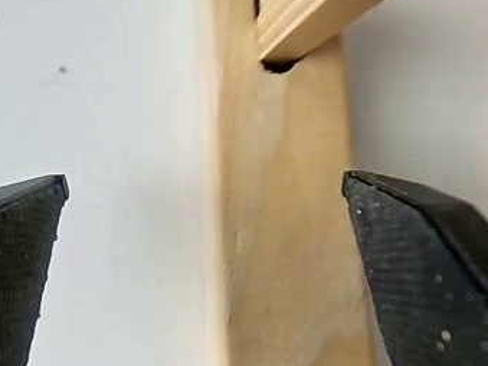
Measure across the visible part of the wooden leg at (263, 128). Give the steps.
Real size ≈ 3.5 cm
Edges: (213, 129), (347, 127)
Apparent size = √((347 - 213)² + (129 - 127)²) = 134 px
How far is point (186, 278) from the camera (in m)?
0.112
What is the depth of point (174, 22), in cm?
12.9
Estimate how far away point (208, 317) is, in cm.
11.0
